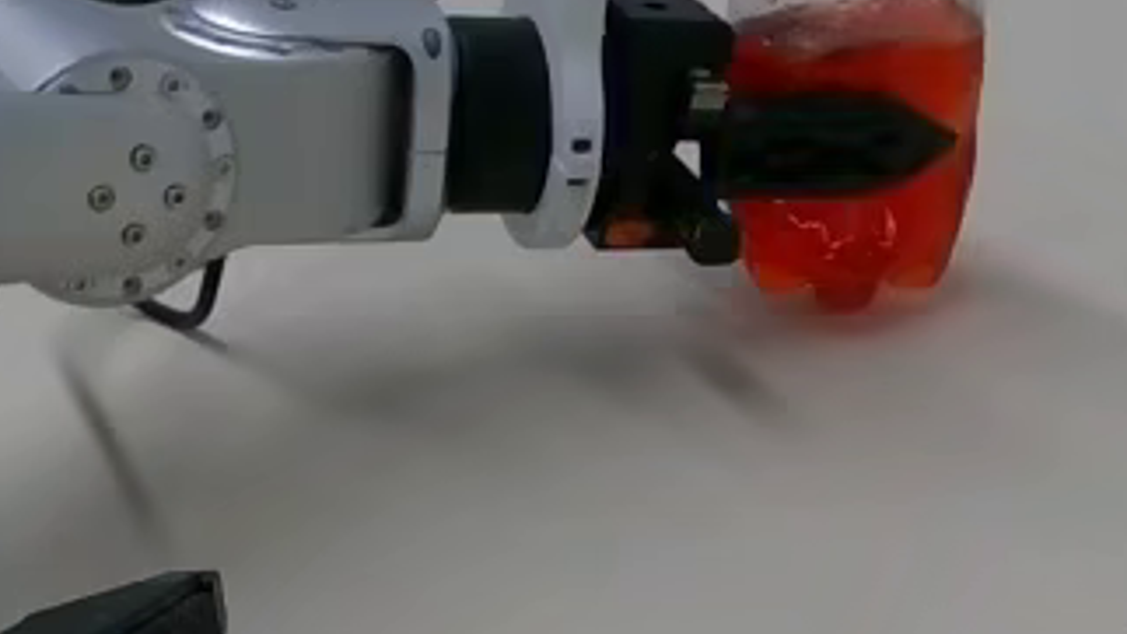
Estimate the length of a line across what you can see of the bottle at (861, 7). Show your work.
Real size ≈ 6.3 cm
Opposite edges: (729, 7), (981, 7)
Apparent size = 981 - 729 = 252 px
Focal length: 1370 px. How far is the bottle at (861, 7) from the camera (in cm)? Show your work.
Depth = focal length * real size / apparent size = 1370 * 6.3 / 252 = 34.2 cm
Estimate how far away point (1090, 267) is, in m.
0.398
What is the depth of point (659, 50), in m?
0.315
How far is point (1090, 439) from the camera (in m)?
0.333
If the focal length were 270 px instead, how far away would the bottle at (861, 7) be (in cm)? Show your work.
Depth = focal length * real size / apparent size = 270 * 6.3 / 252 = 6.8 cm
